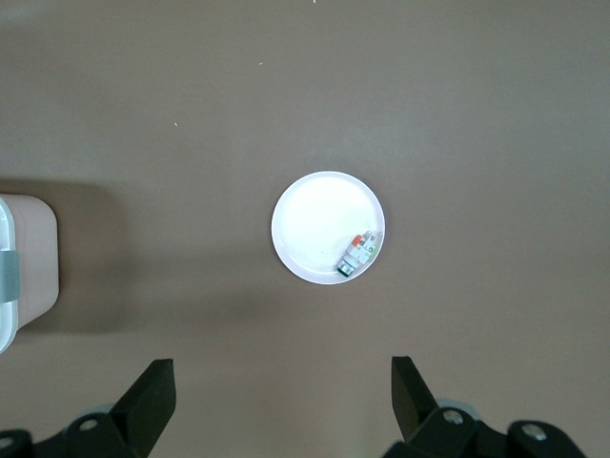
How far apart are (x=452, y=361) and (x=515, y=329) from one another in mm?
123

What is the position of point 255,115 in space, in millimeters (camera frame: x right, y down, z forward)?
(-83, -185, 595)

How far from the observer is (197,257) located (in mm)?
616

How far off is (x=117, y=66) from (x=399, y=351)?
664 millimetres

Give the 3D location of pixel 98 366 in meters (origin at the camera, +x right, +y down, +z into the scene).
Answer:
(-0.360, 0.235, 0.631)

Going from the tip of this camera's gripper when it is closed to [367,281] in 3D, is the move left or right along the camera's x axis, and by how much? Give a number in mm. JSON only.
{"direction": "right", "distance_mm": 113}

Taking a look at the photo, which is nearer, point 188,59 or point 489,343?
point 188,59

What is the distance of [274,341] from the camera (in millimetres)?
634

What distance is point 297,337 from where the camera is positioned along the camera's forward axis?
63.4 cm

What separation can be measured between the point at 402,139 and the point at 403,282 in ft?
0.786

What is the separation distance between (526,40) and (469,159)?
0.210 metres

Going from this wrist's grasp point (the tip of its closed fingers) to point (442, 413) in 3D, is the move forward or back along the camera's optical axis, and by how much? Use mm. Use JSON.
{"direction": "back", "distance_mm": 57}

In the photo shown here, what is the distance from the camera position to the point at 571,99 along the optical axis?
0.604 metres

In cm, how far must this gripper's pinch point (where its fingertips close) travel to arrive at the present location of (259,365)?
51.0

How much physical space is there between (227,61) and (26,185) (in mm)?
385

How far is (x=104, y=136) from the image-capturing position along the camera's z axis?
592 millimetres

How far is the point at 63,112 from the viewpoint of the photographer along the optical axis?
58.7 cm

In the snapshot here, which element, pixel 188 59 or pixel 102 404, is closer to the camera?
pixel 188 59

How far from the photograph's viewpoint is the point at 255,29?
0.581 m

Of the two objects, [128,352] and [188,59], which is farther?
[128,352]

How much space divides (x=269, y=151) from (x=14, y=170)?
41.5 centimetres

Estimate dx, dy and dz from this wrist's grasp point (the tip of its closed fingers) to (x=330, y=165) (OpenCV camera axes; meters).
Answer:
(0.049, -0.166, 0.443)

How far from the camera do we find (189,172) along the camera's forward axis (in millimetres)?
602

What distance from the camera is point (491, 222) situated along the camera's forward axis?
0.622 m

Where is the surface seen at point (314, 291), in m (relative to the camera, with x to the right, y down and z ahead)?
(0.012, 0.103, 0.627)
